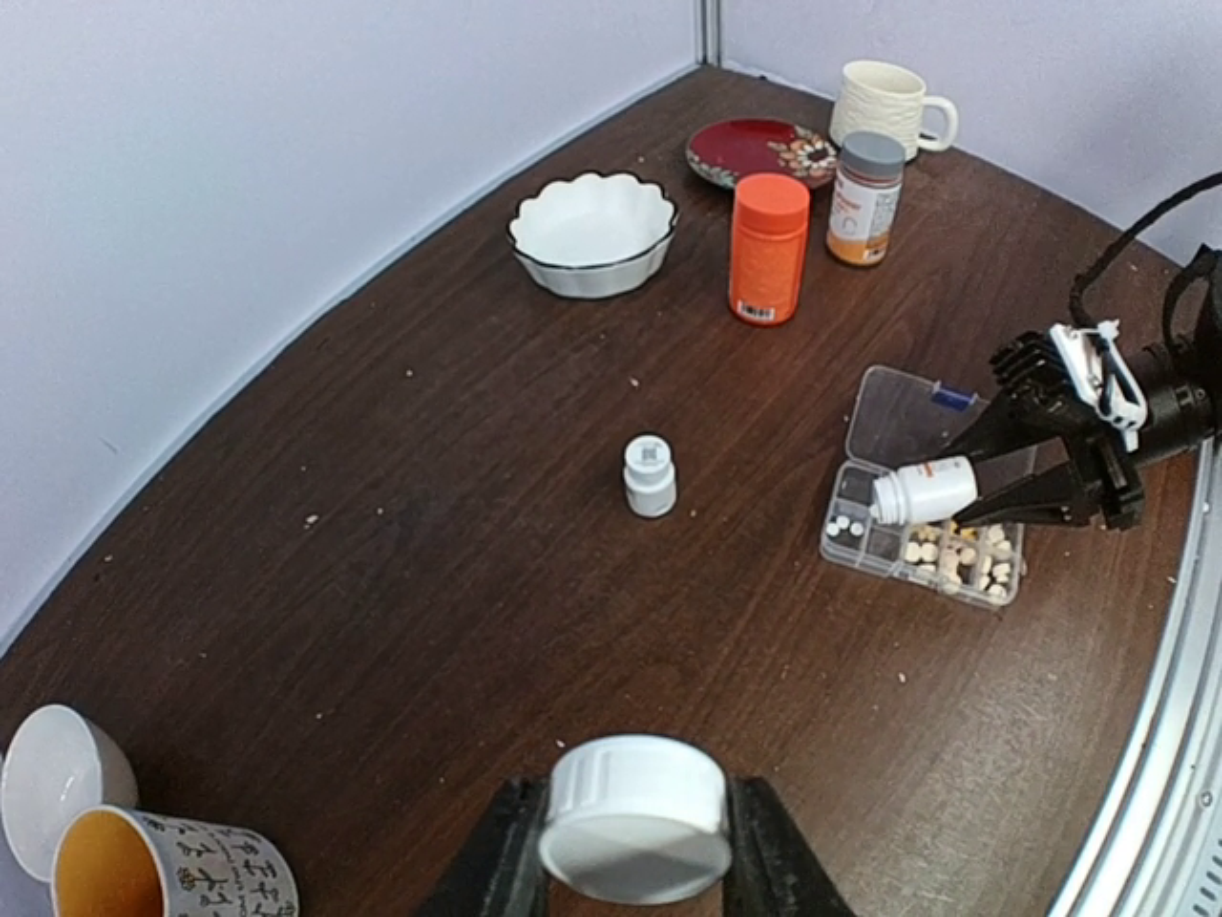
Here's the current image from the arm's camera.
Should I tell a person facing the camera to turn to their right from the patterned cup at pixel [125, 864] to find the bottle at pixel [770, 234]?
no

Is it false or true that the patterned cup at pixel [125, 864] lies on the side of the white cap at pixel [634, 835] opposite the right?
true

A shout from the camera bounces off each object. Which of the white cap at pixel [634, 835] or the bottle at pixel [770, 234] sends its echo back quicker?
the white cap

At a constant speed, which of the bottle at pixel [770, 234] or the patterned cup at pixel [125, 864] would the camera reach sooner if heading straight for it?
the patterned cup

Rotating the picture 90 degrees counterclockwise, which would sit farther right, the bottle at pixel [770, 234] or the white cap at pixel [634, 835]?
the white cap

